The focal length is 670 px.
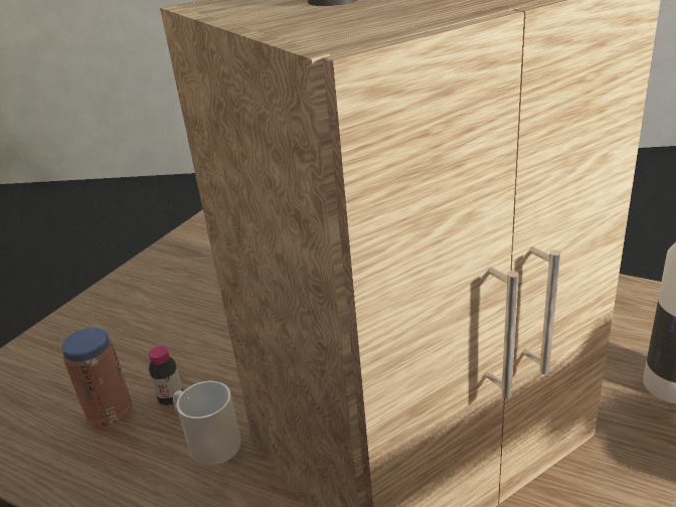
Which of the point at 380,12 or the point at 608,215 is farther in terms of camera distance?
the point at 608,215

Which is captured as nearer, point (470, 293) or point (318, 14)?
point (318, 14)

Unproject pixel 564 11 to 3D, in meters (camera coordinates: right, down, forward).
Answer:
(0.200, -0.213, 0.588)

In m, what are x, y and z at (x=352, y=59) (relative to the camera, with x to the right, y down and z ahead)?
(0.011, -0.139, 0.485)

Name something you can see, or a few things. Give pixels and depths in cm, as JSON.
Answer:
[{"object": "jar", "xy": [97, 375], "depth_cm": 102.7}, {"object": "mug", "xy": [212, 430], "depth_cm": 95.5}, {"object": "bottle", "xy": [164, 375], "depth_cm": 107.7}]

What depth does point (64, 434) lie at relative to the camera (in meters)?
1.072

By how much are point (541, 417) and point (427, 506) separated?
7.59 inches

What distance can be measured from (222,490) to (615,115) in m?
0.701

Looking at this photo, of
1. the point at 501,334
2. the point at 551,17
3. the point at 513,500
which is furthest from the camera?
the point at 513,500

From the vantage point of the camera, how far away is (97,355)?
1.017 m

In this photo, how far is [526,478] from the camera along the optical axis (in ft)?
2.941

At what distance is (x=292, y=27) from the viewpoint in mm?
578

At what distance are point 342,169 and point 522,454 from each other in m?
0.527

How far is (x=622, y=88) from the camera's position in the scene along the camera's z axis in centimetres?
67.9

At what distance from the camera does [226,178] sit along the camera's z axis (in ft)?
2.349

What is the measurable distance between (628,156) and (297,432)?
19.66 inches

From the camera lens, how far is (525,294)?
725mm

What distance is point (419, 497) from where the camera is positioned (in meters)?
0.765
